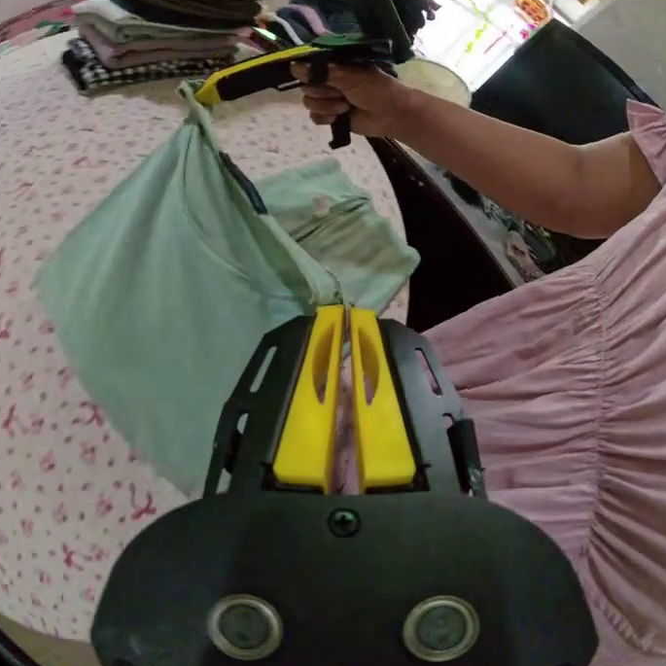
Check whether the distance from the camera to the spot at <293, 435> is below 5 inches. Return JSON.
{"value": true}
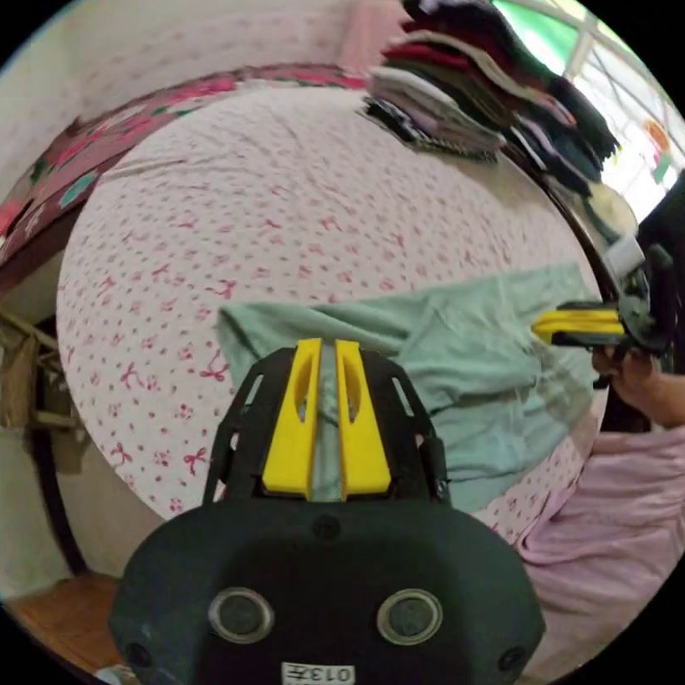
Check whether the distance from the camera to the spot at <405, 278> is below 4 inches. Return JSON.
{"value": false}
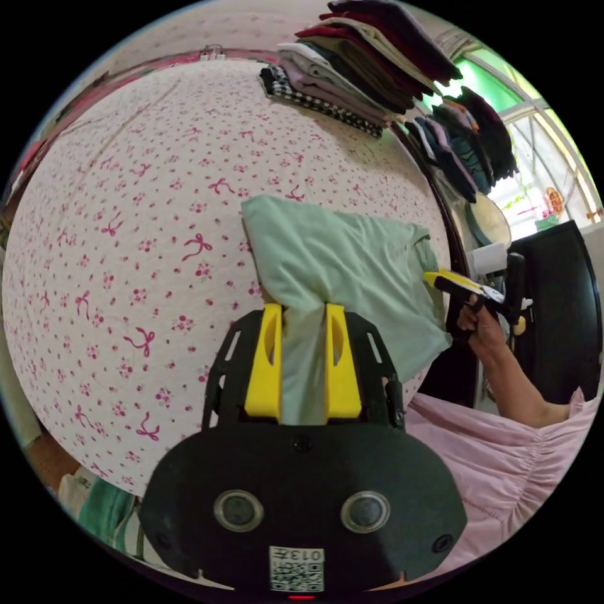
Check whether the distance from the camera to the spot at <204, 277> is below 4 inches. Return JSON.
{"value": false}
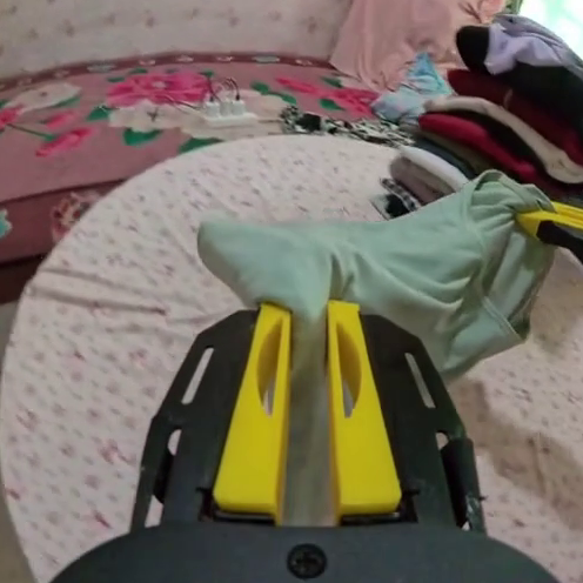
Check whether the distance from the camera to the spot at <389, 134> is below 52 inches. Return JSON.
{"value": true}
